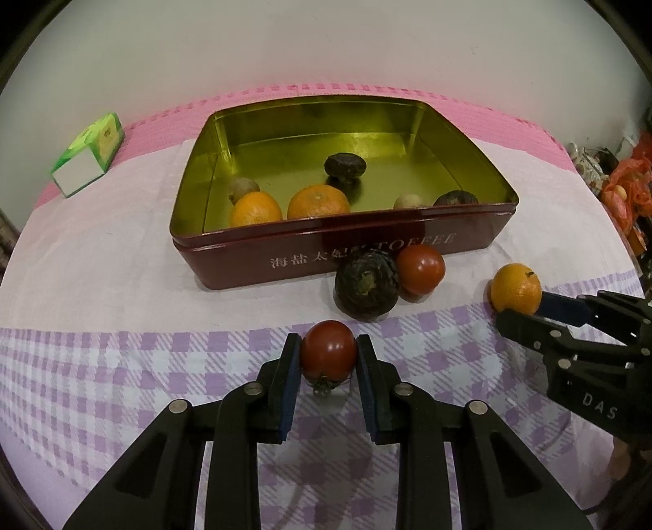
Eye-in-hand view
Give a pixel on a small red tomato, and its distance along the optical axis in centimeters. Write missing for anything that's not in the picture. column 328, row 354, 10.5 centimetres
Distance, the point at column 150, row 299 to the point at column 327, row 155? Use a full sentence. Going straight from the point at column 150, row 299 to the point at column 327, row 155 covers 20.5 centimetres.
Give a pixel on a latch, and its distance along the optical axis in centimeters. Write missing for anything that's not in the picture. missing
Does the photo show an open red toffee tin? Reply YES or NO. YES
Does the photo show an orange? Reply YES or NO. YES
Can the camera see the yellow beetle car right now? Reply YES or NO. NO
